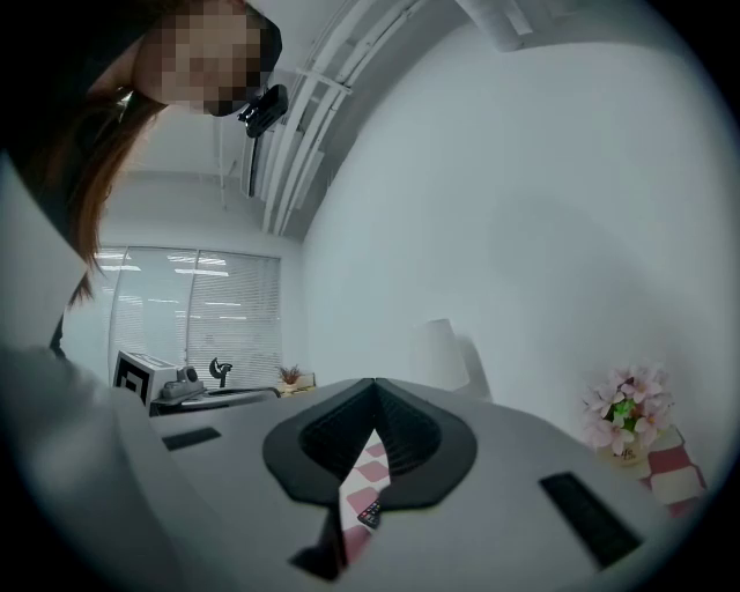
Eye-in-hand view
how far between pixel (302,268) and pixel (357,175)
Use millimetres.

I'd say 1515 millimetres.

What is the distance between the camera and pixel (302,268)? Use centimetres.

I'd say 226.0 centimetres.

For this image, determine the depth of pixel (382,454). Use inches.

Maybe 16.2 inches.

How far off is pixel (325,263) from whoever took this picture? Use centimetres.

Around 149.9 centimetres.

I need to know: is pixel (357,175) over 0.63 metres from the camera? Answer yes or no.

Yes.

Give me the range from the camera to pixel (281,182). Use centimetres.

Around 156.1 centimetres.

